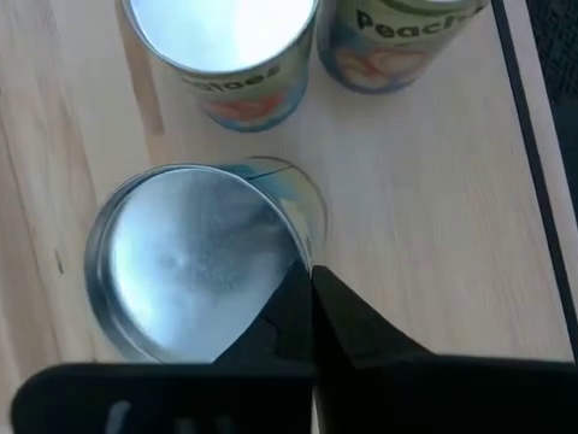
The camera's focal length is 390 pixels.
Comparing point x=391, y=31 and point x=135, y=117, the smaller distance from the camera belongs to point x=391, y=31.
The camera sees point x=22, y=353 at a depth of 26.8 cm.
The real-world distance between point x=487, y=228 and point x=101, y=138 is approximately 26.2 cm.
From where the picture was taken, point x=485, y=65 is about 23.8 cm away.
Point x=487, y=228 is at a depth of 24.8 cm.
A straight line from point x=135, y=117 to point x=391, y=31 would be 18.6 cm long.
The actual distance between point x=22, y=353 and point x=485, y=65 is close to 36.2 cm.
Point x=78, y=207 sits 26.9 cm from the camera.
